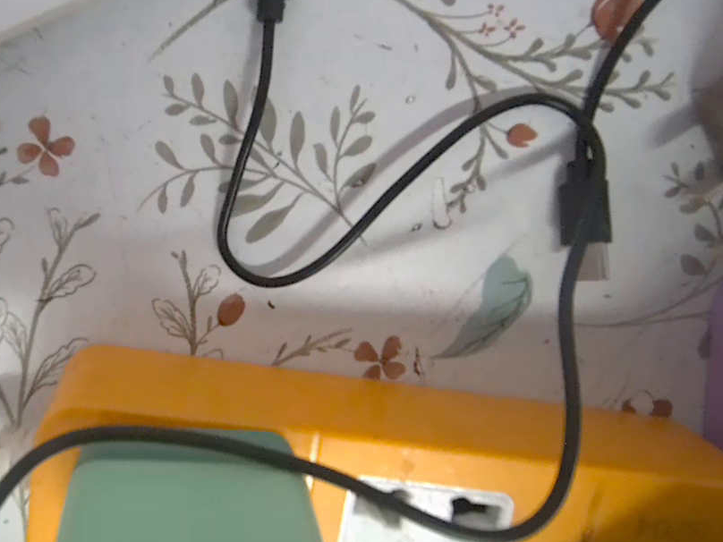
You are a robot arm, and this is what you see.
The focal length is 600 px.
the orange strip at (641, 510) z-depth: 134 mm.
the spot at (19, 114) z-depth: 113 mm.
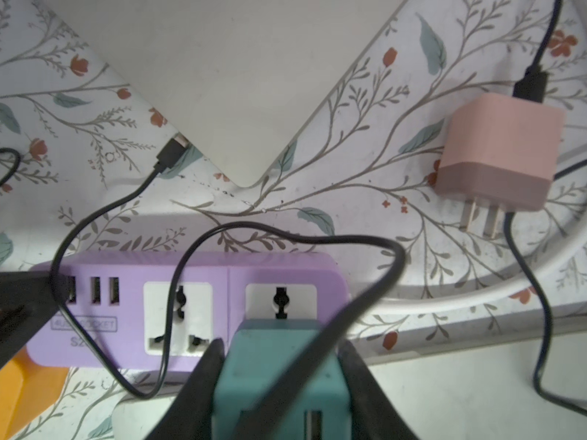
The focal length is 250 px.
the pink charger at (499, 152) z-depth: 119 mm.
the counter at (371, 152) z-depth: 144 mm.
